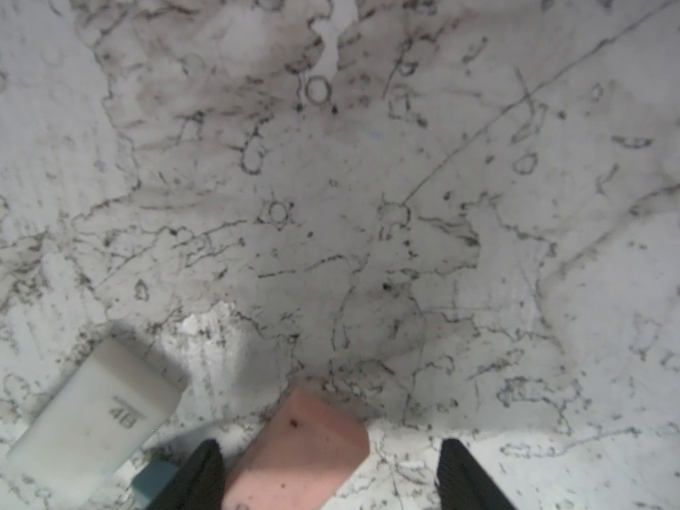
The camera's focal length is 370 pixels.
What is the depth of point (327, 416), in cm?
10.1
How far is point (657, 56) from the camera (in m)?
0.077
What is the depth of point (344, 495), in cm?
11.8
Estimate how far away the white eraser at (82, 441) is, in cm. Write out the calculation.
Actual span ≈ 4.5 cm
Opposite edges: (45, 486), (150, 361)
Apparent span = √((150 − 45)² + (486 − 361)²) = 163 px
Distance from the camera = focal length × actual span ÷ apparent span = 370 × 4.5 ÷ 163 = 10.2 cm
